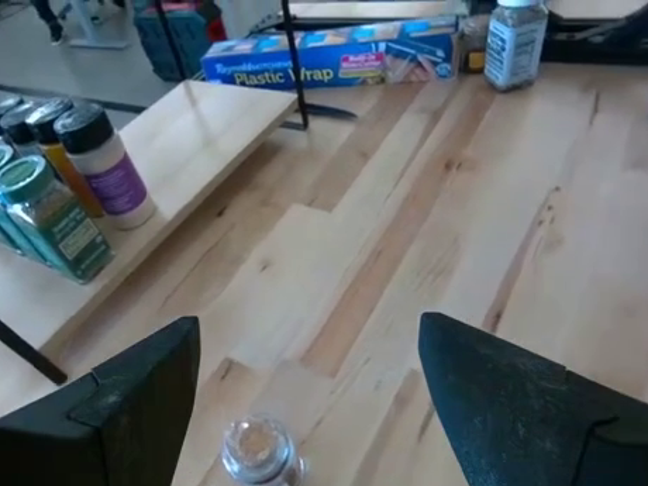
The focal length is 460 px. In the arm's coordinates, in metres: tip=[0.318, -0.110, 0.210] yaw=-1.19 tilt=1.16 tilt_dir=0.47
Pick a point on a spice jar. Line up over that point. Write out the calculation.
Spice jar: at (261, 458)
Where the gripper would land: below the image
Offset right in the image ≈ -0.044 m
Offset up in the image ≈ 0.038 m
Image right, in the arm's axes = (cos(yaw), sin(yaw)) = (cos(-1.19), sin(-1.19)) = (0.372, -0.928)
Image up, in the arm's axes = (-sin(yaw), cos(yaw)) = (0.928, 0.372)
Move = offset right × image right + offset up × image up = -0.044 × (0.372, -0.928) + 0.038 × (0.928, 0.372) = (0.019, 0.055) m
New position = tip + move = (0.318, -0.110) + (0.019, 0.055) = (0.337, -0.055) m
Length of the move = √(0.019² + 0.055²) = 0.058 m
Lined up already (within 0.02 m)? 0.058 ≥ 0.02, so no
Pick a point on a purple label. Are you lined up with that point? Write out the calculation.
Purple label: at (120, 189)
Where the gripper would land: below the image
Offset right in the image ≈ -0.166 m
Offset up in the image ≈ 0.271 m
Image right, in the arm's axes = (cos(yaw), sin(yaw)) = (cos(-1.19), sin(-1.19)) = (0.372, -0.928)
Image up, in the arm's axes = (-sin(yaw), cos(yaw)) = (0.928, 0.372)
Move = offset right × image right + offset up × image up = -0.166 × (0.372, -0.928) + 0.271 × (0.928, 0.372) = (0.190, 0.255) m
New position = tip + move = (0.318, -0.110) + (0.190, 0.255) = (0.508, 0.145) m
Length of the move = √(0.190² + 0.255²) = 0.318 m
Lined up (within 0.02 m)? 0.318 ≥ 0.02, so no
